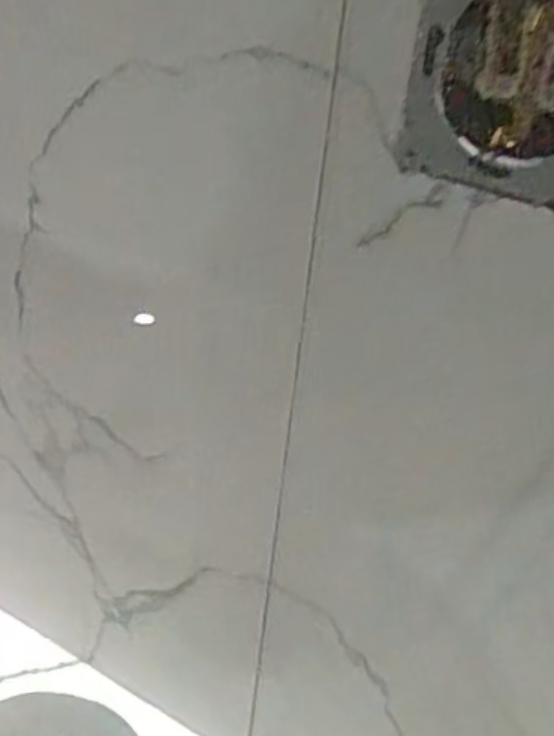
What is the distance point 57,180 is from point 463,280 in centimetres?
20.1

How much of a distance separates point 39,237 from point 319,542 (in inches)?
8.35

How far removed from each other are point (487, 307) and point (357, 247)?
55 millimetres

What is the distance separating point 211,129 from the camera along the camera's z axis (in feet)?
1.204

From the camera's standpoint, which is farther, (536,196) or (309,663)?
(309,663)

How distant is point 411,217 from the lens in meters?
0.320

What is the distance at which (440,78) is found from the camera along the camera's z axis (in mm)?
296

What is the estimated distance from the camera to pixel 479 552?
37.1cm

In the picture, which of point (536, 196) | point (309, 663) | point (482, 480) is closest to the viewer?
point (536, 196)

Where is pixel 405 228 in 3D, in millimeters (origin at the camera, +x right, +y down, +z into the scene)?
(46, -50, 324)

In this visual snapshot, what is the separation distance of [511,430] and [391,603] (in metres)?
0.120

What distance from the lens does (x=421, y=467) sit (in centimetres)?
37.4

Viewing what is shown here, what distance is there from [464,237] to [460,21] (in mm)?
68

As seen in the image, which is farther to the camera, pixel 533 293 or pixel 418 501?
pixel 418 501

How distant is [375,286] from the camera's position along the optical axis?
1.136 feet

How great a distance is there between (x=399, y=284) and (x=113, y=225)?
159 mm

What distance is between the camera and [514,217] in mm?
301

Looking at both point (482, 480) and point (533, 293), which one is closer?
point (533, 293)

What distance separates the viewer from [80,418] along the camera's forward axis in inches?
19.25

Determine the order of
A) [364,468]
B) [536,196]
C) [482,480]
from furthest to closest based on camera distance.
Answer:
[364,468] > [482,480] > [536,196]

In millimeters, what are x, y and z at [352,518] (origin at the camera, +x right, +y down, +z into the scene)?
(37, 74, 405)

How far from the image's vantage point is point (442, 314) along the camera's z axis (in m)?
0.337

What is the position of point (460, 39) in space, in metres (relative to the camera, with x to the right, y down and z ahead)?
(0.056, -0.101, 0.287)
